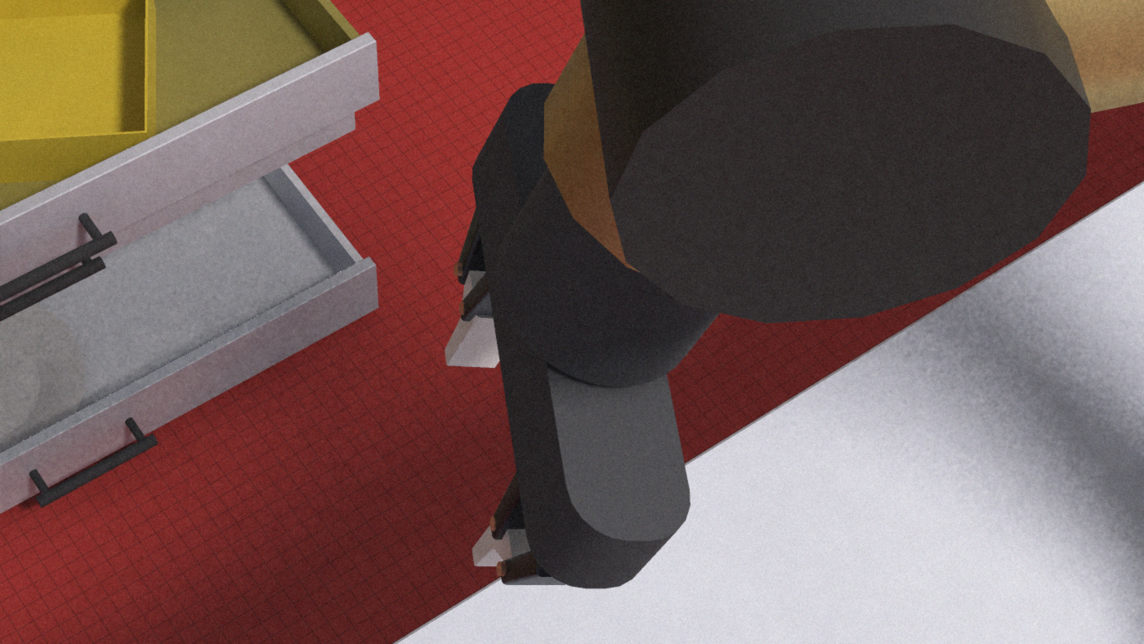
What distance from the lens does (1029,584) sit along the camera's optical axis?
3.376ft

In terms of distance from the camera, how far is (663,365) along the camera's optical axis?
56.2cm

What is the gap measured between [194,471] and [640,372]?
1333 millimetres

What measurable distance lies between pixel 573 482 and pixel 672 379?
4.499ft

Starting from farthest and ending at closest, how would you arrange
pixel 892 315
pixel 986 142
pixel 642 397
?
pixel 892 315 > pixel 642 397 > pixel 986 142

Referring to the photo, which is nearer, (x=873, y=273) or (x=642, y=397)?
(x=873, y=273)

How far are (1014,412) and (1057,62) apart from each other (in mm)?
691

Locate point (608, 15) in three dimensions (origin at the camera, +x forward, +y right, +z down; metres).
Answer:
(0.445, 0.008, -0.068)

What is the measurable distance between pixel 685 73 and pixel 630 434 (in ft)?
0.558

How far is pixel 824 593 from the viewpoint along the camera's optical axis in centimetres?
102.1

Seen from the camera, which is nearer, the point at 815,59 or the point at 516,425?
the point at 815,59

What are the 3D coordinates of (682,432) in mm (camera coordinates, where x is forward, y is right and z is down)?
(1881, 104, 104)

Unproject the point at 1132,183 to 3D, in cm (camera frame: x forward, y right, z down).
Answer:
(207.1, 57.8, -14.3)

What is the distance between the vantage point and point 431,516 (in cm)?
182.0

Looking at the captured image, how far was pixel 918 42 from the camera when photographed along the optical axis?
1.320 feet

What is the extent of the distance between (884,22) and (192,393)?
4.941 feet

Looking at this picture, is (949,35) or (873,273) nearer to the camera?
(949,35)

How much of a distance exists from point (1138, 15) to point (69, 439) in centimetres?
146.3

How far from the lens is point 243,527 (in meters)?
1.806

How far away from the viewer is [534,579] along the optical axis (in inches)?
23.29

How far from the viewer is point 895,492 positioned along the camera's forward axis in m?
1.056

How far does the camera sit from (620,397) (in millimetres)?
566

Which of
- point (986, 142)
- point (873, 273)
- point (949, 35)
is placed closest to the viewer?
point (949, 35)
